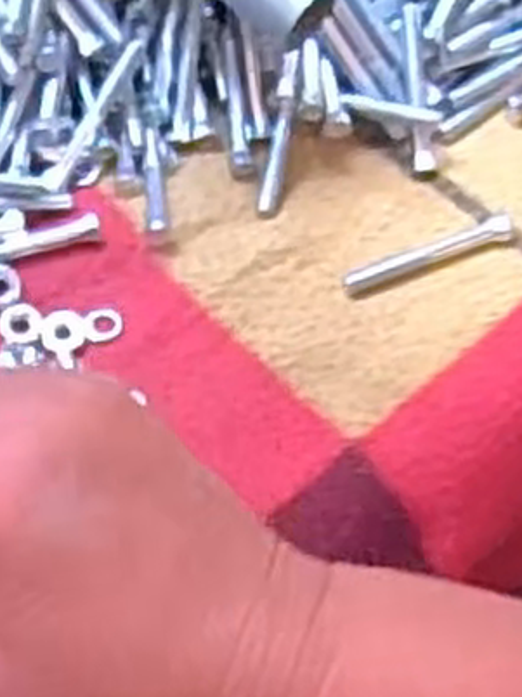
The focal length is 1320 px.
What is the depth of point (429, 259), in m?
0.425
